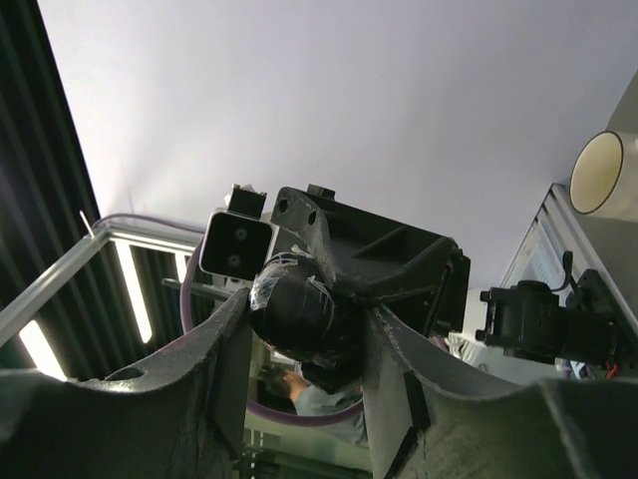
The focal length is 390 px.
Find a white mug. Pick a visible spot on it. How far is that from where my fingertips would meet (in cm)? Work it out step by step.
Where the fingertips would meet: pixel (309, 295), depth ≈ 14.9 cm
White mug: pixel (603, 184), depth ≈ 41.1 cm
Forward = object depth − fingertip depth = 41.1 − 14.9 = 26.2 cm
Right of the fingertips ≈ 30.7 cm
Down from the fingertips ≈ -8.3 cm
Total distance = √(forward² + right² + down²) = √(26.2² + 30.7² + (-8.3)²) = 41.2 cm
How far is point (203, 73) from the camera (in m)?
0.656
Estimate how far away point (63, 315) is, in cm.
236.9
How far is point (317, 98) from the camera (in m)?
0.652
